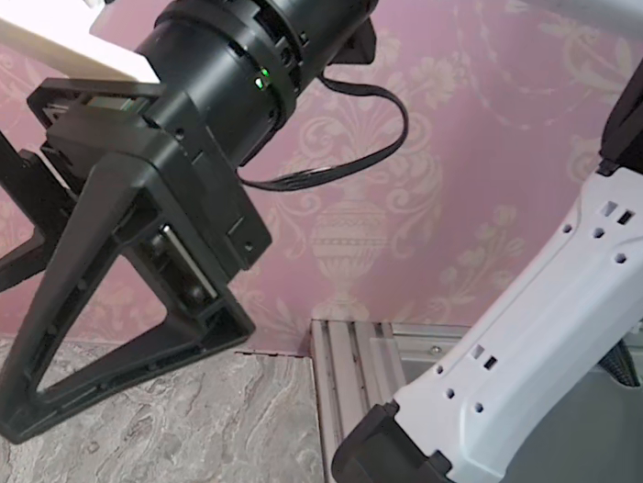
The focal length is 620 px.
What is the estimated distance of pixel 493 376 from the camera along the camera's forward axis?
1.432 feet

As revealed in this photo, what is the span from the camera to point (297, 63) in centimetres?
23.5

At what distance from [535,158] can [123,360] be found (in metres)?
0.611

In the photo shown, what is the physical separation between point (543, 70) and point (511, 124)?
0.051 metres

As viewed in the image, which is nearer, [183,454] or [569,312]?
[569,312]

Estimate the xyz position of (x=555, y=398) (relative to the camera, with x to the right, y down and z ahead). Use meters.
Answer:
(0.130, 0.089, 0.445)

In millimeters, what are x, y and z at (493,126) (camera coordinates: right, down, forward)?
(151, -105, 705)

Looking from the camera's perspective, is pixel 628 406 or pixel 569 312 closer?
pixel 569 312

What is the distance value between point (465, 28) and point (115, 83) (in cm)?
51.1

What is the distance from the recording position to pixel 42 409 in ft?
0.541

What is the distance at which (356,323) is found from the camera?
31.28 inches

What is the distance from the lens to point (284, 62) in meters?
0.232

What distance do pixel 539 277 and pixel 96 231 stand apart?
339 millimetres

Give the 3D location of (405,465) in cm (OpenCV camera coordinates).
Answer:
(4.7, 13.5, 43.9)

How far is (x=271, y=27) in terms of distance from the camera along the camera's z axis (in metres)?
0.229

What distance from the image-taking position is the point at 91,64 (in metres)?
0.196

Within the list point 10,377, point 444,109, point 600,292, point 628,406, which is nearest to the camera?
point 10,377

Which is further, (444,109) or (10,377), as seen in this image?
(444,109)

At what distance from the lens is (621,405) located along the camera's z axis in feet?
2.409

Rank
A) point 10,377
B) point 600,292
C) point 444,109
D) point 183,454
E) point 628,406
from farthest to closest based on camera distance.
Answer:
1. point 628,406
2. point 444,109
3. point 183,454
4. point 600,292
5. point 10,377

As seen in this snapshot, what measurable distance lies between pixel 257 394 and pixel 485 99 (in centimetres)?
35.2

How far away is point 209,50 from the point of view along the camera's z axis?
0.704 feet

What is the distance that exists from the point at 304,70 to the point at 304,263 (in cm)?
52.7
